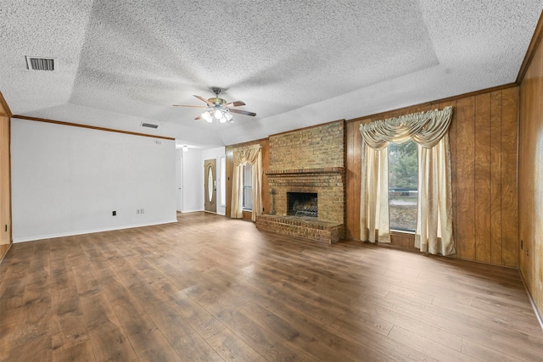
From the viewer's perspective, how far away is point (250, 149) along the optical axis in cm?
673

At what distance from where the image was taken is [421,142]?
11.8 feet

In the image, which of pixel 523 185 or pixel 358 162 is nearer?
pixel 523 185

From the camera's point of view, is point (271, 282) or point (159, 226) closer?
point (271, 282)

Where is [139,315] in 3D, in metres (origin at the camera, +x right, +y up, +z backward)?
(-1.18, -1.21, -1.96)

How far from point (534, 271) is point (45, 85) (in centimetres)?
632

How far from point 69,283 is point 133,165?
3.88 metres

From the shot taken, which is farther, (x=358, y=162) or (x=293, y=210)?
(x=293, y=210)

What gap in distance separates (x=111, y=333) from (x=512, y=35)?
4.45 metres

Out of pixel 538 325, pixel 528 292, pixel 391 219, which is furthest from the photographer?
pixel 391 219

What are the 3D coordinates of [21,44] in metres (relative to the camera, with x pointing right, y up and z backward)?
(-2.40, 1.31, -2.11)

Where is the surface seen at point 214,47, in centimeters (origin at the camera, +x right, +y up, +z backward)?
(-65, 152, -249)

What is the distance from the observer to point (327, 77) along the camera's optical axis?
10.7 ft

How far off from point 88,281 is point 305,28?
3789 millimetres

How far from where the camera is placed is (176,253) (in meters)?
3.65

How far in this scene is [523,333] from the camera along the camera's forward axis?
1.72 metres

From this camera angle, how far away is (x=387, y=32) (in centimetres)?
228

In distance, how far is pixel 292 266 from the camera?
3.10 meters

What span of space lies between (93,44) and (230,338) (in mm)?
3286

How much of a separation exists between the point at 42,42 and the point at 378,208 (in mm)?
5066

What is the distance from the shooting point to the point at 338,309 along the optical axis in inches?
80.9

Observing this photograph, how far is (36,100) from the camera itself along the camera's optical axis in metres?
3.67

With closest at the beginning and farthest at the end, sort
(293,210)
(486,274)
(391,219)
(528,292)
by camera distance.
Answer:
1. (528,292)
2. (486,274)
3. (391,219)
4. (293,210)
